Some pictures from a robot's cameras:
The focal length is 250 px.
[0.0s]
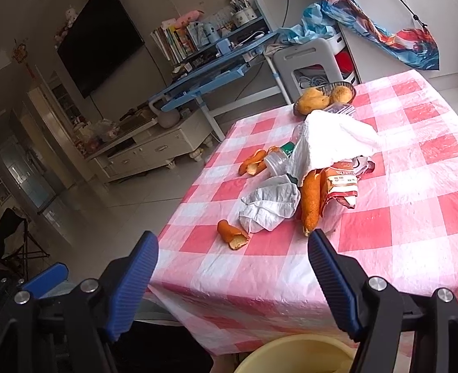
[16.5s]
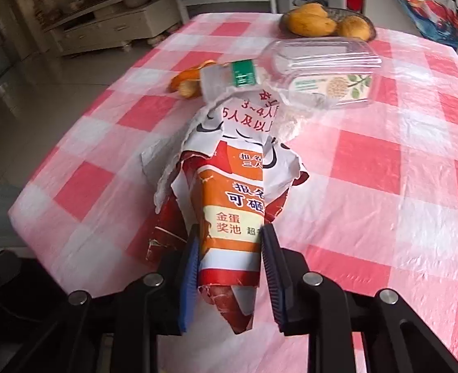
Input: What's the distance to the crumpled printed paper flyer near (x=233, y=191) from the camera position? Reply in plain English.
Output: 113 millimetres from the camera.
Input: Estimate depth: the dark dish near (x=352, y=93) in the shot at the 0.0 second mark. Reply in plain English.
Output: Looks like 435 millimetres.
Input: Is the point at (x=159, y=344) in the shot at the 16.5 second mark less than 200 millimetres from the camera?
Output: yes
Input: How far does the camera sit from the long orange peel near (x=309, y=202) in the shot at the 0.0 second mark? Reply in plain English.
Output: Estimated at 259 millimetres.
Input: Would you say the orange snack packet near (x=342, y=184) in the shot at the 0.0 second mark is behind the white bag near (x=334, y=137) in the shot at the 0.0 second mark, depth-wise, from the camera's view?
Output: no
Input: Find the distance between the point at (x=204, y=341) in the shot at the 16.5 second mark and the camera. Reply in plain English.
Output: Maybe 122 millimetres.
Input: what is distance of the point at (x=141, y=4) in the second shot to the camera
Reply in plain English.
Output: 1149 millimetres.
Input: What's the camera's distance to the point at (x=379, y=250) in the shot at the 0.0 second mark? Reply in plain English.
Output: The depth is 198 millimetres.
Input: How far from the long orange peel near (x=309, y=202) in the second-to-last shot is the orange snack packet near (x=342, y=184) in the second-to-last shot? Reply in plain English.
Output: 41 millimetres or so.
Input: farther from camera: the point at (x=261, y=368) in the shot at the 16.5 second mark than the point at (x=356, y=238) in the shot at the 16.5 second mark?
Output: no
